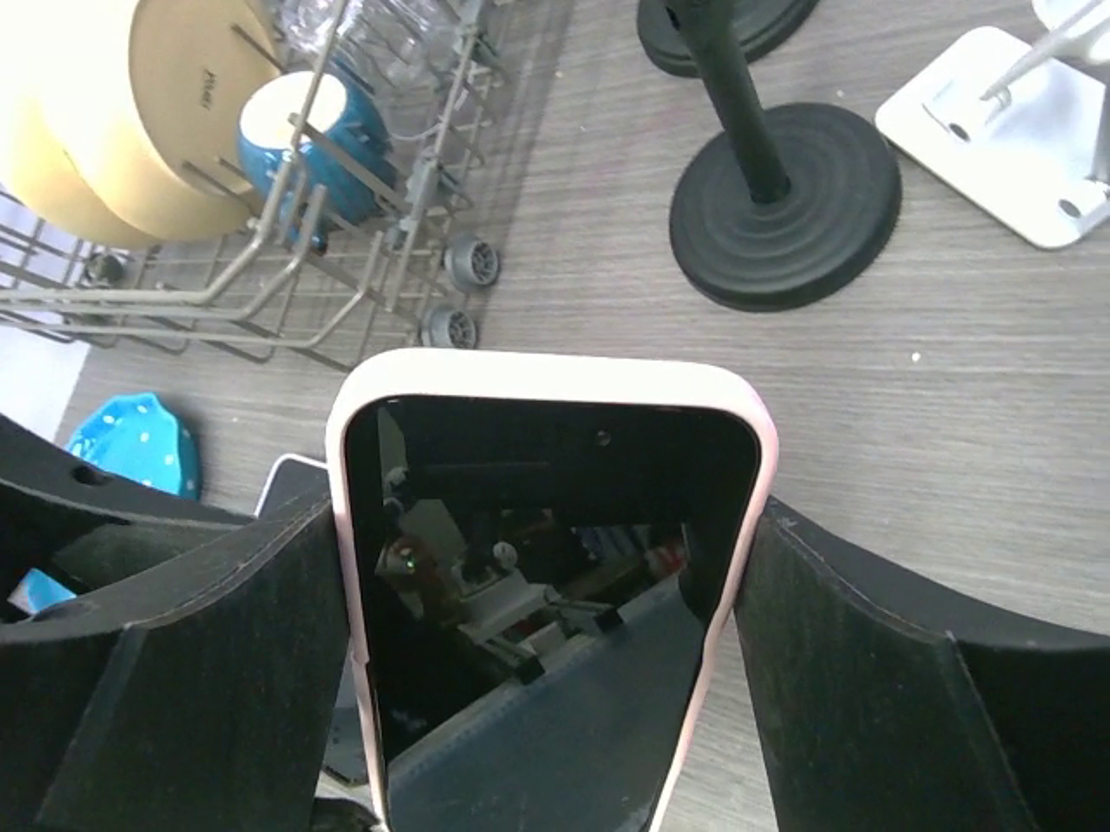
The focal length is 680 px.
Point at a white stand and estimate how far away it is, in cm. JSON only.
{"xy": [1015, 151], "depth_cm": 28.8}
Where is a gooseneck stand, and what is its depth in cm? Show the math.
Position in the image: (784, 208)
Endpoints: (695, 156), (891, 154)
Size in pixels = √((891 − 695)² + (156 − 154)²) = 196 px
Physical size ≈ 9.5 cm
Depth = focal length × physical size ÷ size in pixels = 680 × 9.5 ÷ 196 = 33.0 cm
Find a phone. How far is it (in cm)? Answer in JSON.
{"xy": [548, 512], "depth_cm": 12.1}
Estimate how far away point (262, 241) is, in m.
0.287
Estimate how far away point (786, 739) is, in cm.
10.3
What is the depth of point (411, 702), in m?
0.143
